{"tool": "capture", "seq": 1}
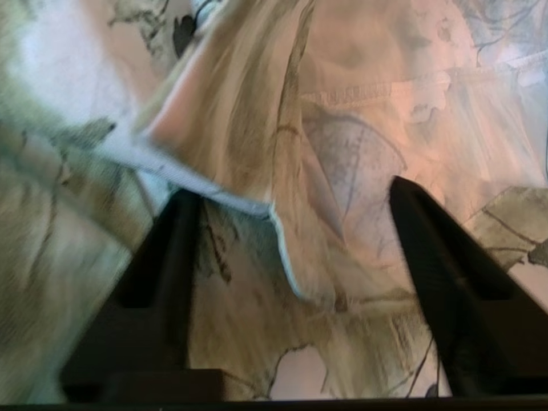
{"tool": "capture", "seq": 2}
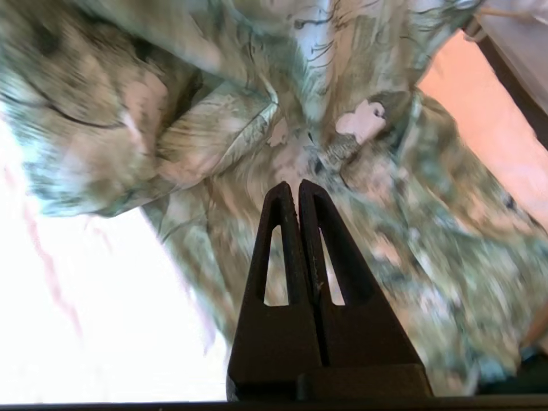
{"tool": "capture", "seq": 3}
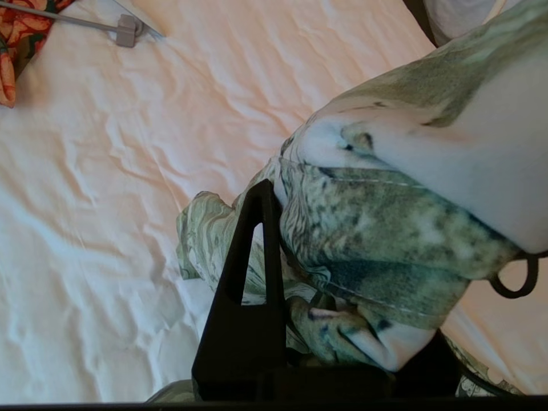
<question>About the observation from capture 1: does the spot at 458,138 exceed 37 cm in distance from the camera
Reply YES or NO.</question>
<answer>NO</answer>
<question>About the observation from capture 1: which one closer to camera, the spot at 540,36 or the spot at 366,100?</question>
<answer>the spot at 366,100</answer>
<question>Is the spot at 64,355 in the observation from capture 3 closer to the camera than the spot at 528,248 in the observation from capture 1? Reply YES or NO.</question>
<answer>NO</answer>
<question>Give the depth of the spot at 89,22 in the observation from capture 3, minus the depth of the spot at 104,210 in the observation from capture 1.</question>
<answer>48.3 cm</answer>
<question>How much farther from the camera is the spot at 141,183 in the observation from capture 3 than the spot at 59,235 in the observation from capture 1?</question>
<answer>41.7 cm</answer>
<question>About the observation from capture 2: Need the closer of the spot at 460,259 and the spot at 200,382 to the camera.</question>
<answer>the spot at 200,382</answer>
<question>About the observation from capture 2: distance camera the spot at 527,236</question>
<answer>52.3 cm</answer>
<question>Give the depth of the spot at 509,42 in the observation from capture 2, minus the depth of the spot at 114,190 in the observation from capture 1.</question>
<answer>86.2 cm</answer>
